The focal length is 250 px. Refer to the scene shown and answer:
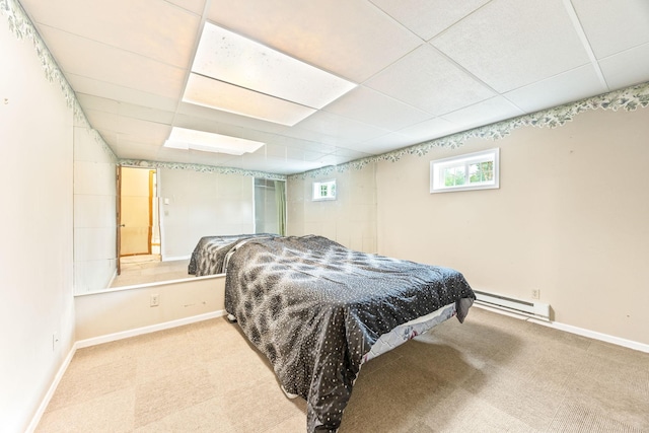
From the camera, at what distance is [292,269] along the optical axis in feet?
7.13

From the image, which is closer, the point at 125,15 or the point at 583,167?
the point at 125,15

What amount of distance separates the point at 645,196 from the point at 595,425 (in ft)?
6.32

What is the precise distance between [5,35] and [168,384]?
204 centimetres

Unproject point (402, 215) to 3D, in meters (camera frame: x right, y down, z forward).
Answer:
(1.24, -0.02, 4.03)

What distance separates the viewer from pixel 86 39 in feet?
4.77

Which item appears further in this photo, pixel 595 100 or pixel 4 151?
pixel 595 100

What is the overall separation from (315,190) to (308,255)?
1718mm

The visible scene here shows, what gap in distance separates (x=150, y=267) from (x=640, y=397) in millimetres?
4062

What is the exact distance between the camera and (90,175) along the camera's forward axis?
227 cm

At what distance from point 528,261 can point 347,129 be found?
2.50 metres

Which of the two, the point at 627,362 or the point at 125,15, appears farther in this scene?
the point at 627,362

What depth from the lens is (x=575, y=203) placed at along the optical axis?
2.45 meters

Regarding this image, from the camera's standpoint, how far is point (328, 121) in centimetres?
274

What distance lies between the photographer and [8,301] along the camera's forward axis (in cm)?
114

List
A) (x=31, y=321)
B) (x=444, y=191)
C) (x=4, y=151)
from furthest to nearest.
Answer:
1. (x=444, y=191)
2. (x=31, y=321)
3. (x=4, y=151)

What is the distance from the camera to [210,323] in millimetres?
2598

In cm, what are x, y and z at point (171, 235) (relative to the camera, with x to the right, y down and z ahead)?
(-172, 22, 285)

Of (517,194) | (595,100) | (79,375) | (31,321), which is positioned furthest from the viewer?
(517,194)

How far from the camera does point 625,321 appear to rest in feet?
7.23

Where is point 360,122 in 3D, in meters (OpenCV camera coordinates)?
(0.40, -1.04, 2.79)

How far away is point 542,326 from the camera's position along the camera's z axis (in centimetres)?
259

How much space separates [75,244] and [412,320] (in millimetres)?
2788
